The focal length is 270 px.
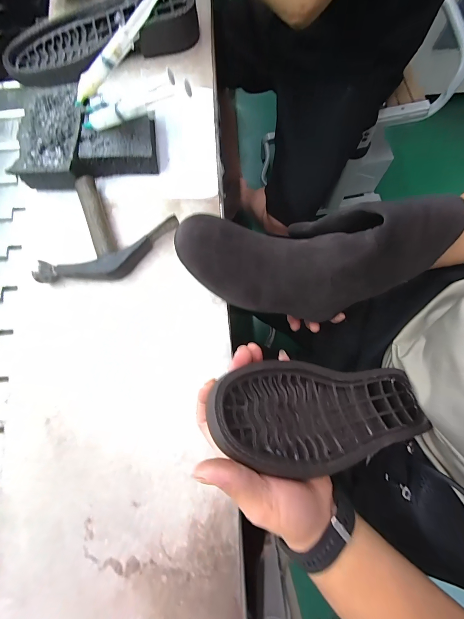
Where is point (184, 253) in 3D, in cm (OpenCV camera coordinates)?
(-4.6, -5.3, 26.7)

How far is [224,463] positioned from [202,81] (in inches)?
19.09

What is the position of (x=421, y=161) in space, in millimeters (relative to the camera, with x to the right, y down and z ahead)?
(938, -725, 1328)

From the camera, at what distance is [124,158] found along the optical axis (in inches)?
13.28

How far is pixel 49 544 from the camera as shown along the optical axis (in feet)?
0.874

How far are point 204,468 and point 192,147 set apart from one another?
1.267ft

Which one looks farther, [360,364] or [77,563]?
[360,364]

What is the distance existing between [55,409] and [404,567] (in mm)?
374

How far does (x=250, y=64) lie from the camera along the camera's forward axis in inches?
29.55

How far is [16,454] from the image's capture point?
0.291 meters

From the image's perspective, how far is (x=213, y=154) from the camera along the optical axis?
0.374 metres

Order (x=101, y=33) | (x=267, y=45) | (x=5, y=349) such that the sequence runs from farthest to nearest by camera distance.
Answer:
(x=267, y=45) → (x=101, y=33) → (x=5, y=349)

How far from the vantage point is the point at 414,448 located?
30.9 centimetres

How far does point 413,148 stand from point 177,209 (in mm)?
1473

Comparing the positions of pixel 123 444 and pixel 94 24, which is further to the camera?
pixel 94 24

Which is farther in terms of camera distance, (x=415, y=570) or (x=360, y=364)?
(x=360, y=364)

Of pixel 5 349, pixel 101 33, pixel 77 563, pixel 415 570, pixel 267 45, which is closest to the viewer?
pixel 415 570

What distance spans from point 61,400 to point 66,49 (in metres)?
0.497

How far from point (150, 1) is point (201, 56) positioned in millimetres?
138

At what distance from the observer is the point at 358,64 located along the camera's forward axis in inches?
22.91

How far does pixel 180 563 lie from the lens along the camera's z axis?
0.254m

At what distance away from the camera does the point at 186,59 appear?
0.413 metres

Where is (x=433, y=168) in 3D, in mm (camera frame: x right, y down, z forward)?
(1011, -700, 1345)
